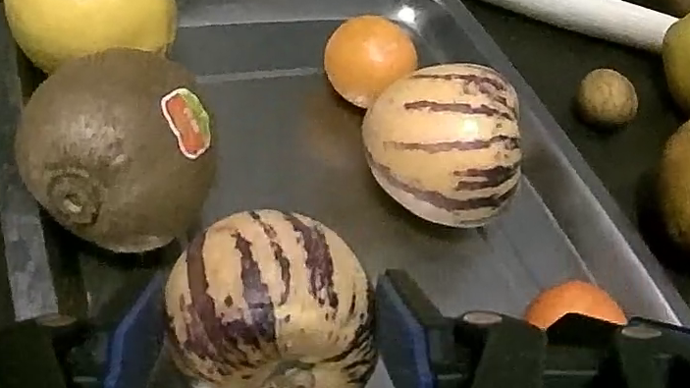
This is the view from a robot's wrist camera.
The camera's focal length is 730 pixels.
Width across the kiwi at (117, 156), please. Reply in plain English.
Answer: 53 millimetres or so.
Identify whichever of the steel tray and the small orange at (368, 54) lies farther from the camera. Reply in plain English.
Answer: The steel tray is the more distant one.
Camera distance of the kiwi at (117, 156)? Reply in plain English.
Answer: Its depth is about 181 millimetres.
